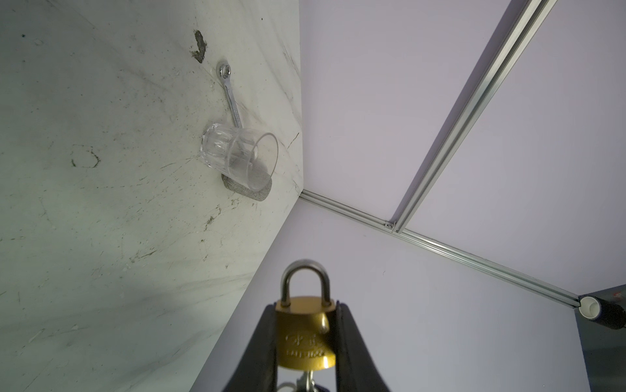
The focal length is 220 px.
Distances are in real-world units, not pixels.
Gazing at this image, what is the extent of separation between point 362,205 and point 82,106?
772 mm

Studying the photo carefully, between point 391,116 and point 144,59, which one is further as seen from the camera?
point 391,116

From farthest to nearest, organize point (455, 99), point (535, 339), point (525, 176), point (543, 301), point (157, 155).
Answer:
point (543, 301), point (535, 339), point (525, 176), point (455, 99), point (157, 155)

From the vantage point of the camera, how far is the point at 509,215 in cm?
58.1

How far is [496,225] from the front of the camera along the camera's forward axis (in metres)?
0.62

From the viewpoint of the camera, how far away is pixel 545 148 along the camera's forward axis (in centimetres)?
43.7

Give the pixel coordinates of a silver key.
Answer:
(306, 380)

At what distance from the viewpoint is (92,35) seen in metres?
0.18

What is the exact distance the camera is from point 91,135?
0.20m

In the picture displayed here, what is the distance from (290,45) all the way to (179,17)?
0.870 ft

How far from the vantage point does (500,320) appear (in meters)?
0.67

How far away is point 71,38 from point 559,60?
612mm

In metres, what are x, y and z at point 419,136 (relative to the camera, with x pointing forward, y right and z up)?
(0.548, 0.279, 0.132)

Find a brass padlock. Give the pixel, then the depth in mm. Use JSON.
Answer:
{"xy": [305, 335], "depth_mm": 74}

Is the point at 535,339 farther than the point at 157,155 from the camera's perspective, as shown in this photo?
Yes

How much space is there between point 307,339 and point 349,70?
0.54m

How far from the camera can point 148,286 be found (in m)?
0.32

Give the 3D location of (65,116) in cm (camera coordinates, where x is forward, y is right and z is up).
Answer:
(18.0, -19.9, 5.9)

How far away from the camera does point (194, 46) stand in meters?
0.27
